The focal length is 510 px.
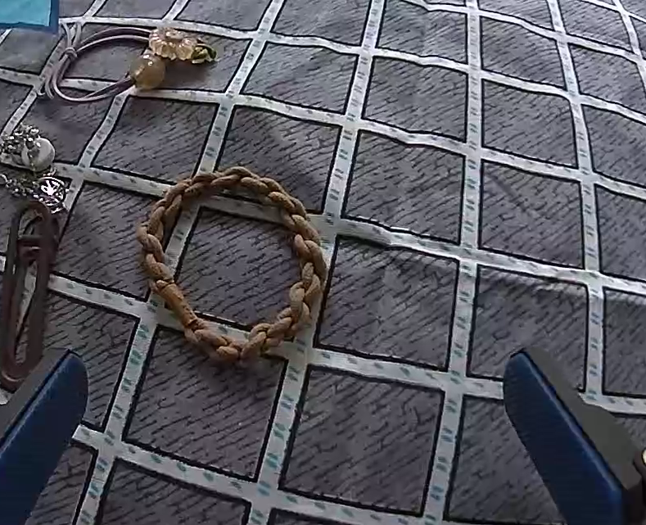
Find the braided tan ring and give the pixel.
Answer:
(232, 261)

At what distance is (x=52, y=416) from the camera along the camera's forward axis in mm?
90

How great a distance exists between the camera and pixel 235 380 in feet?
0.426

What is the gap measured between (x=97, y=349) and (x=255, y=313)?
0.152 ft

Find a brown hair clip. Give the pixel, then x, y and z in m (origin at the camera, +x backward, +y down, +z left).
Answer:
[28, 287], at (-0.137, 0.009, 0.091)

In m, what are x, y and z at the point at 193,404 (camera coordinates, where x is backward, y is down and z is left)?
(-0.127, 0.038, 0.033)

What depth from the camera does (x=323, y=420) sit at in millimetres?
126

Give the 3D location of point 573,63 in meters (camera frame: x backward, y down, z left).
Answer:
(-0.186, -0.082, -0.110)

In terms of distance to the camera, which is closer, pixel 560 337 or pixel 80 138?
pixel 560 337

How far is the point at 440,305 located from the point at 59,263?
0.115m

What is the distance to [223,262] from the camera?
143 millimetres

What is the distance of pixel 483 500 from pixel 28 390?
111mm

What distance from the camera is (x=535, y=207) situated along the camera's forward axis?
155mm

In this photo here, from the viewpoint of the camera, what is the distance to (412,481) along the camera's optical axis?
11.9 cm

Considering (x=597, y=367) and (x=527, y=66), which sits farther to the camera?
(x=527, y=66)

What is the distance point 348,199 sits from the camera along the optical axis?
6.01 inches

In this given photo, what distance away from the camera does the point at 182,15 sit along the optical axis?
0.192 meters

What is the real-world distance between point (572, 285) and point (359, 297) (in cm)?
6.7

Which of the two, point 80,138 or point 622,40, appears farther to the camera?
point 622,40
